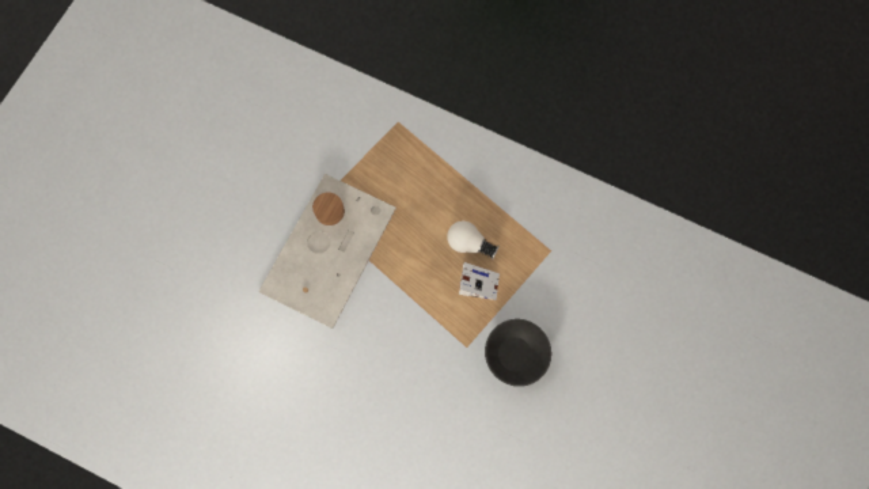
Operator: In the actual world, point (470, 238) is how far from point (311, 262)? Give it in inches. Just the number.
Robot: 9.6
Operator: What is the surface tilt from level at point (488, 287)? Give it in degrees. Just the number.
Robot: 35
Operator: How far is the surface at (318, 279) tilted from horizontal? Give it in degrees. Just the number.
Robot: 0
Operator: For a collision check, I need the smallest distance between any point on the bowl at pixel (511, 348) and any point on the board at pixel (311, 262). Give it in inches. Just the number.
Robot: 8.4
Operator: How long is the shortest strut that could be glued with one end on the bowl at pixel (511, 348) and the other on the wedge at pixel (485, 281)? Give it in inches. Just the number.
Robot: 1.8
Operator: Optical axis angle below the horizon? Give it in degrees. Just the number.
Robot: 76
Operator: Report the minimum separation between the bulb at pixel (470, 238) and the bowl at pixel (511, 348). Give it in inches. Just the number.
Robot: 3.8
